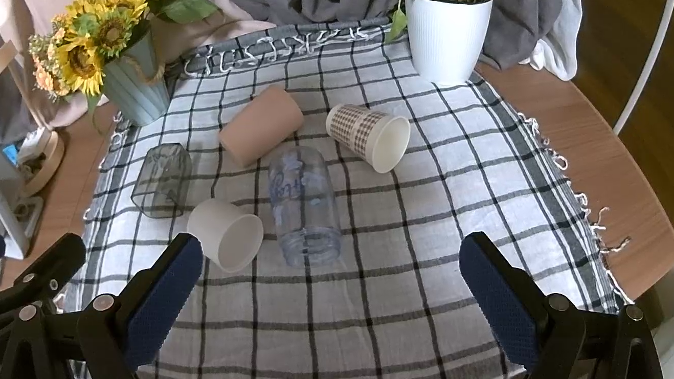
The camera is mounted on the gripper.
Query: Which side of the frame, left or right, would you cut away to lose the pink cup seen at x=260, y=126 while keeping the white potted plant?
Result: left
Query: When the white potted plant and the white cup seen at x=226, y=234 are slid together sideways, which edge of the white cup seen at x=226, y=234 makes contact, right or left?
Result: right
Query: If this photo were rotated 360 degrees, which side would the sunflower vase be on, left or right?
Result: left
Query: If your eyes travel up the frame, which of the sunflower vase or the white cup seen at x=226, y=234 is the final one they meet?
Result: the sunflower vase
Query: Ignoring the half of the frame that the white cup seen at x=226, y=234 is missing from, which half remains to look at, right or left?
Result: left
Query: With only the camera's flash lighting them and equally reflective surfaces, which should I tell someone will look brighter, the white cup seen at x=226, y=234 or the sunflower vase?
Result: the white cup
